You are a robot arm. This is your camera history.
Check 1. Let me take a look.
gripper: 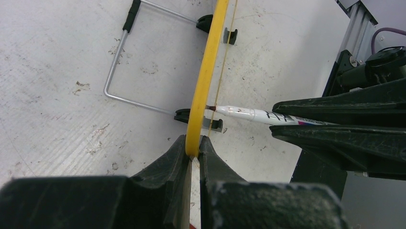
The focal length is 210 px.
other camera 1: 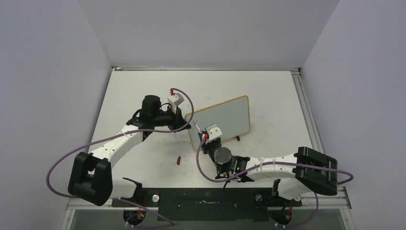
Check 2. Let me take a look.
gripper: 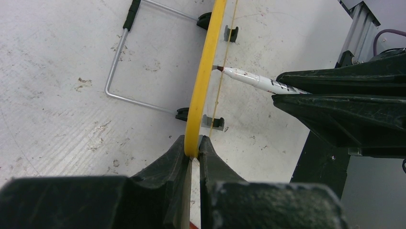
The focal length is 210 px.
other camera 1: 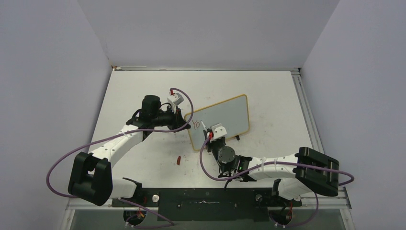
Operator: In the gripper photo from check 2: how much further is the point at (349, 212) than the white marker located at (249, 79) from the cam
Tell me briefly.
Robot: 10.4 in.
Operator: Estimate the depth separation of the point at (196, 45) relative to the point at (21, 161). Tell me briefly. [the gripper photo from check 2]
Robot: Roughly 4.6 in farther from the camera.
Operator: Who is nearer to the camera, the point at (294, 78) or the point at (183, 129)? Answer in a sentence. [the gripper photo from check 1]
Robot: The point at (183, 129) is closest.
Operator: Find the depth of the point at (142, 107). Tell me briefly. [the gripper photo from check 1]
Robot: Maybe 11.0 in.
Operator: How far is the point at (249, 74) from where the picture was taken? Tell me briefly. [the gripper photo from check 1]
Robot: Estimated at 14.6 in.
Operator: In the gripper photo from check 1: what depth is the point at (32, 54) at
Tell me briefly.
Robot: About 9.3 in.
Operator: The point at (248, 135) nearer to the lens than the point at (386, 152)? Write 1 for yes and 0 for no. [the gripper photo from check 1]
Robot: 0
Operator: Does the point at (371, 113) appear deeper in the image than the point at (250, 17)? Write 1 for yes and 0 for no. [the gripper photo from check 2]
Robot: 0
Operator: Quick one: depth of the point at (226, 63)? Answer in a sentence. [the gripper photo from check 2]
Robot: The depth is 13.8 in.
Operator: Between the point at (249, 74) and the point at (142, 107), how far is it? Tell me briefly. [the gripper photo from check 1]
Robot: Around 7.8 in.
